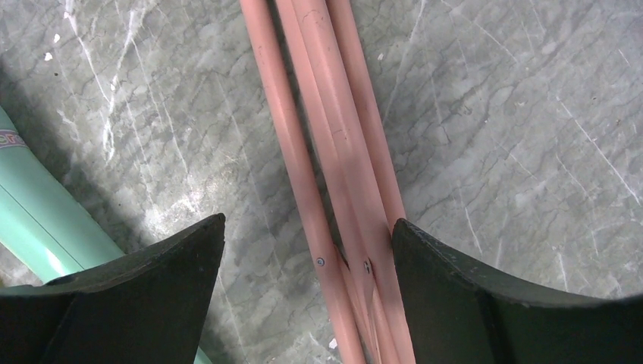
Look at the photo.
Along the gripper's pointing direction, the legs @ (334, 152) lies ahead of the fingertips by 1.1 in.
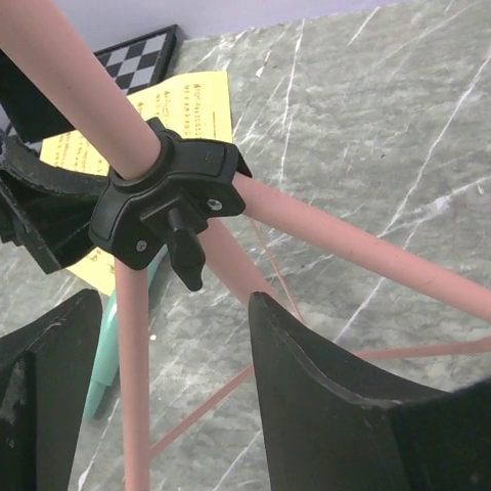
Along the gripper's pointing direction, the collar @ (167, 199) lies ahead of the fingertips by 1.1 in.
